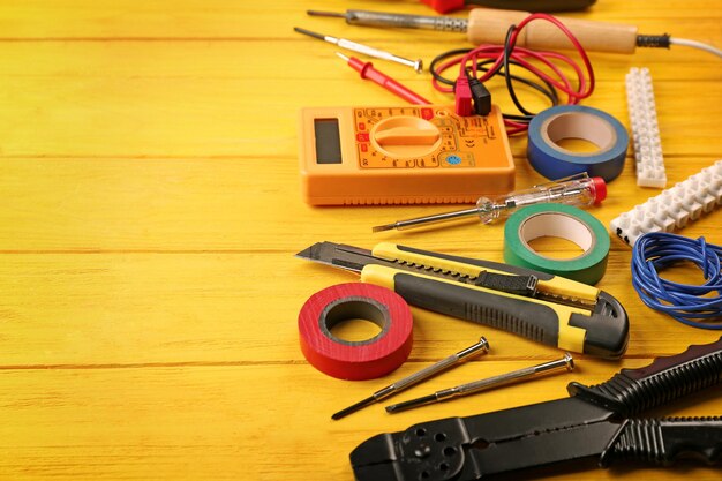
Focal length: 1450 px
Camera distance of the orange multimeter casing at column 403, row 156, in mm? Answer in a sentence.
The orange multimeter casing at column 403, row 156 sits 854 mm from the camera.

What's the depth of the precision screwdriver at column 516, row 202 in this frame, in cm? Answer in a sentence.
The estimated depth of the precision screwdriver at column 516, row 202 from the camera is 84.1 cm.

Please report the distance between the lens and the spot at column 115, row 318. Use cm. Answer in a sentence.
Relative to the camera, the spot at column 115, row 318 sits at a depth of 77.6 cm.

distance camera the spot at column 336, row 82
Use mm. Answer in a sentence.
Looking through the camera, the spot at column 336, row 82 is about 960 mm away.

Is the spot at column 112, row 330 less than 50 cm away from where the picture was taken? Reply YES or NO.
NO.

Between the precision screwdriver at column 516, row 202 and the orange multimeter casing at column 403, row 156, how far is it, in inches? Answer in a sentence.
The distance of the orange multimeter casing at column 403, row 156 from the precision screwdriver at column 516, row 202 is about 2.8 in.

